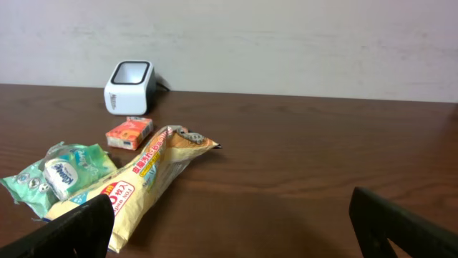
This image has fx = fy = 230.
To protect a centred gripper from the white barcode scanner, on which side should a bumper pad go, left or right?

left

Would a small pan to the left move the teal packet near x=74, y=170 closer to the edge of the picture?

no

With a depth crop keeping only points farther than some threshold, which of the white barcode scanner or the teal packet near x=74, y=170 could be kept while the other is removed?

the white barcode scanner

If the next step is backing off from the white barcode scanner, which way, right or left in the camera image, should the gripper head?

right

